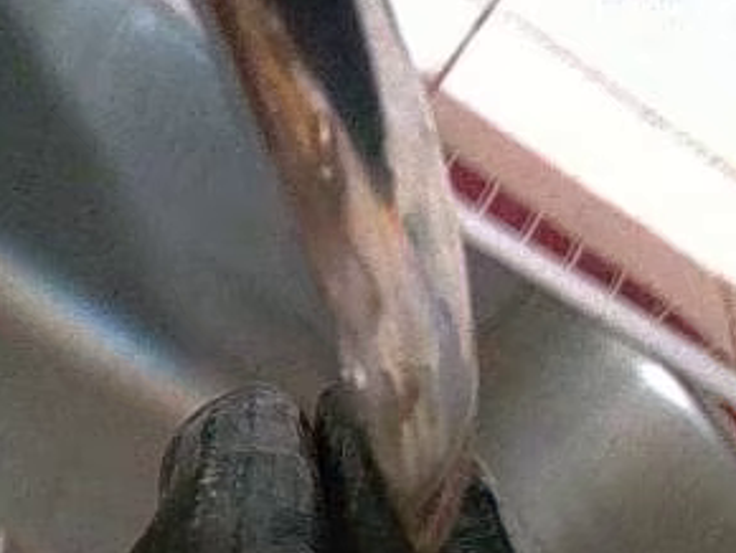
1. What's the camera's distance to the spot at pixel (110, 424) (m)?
0.399 meters
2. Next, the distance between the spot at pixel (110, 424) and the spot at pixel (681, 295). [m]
0.231 meters
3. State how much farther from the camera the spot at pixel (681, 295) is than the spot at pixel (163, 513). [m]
0.347 meters
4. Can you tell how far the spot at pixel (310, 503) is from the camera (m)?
0.073 meters
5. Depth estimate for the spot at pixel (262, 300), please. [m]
0.398 meters
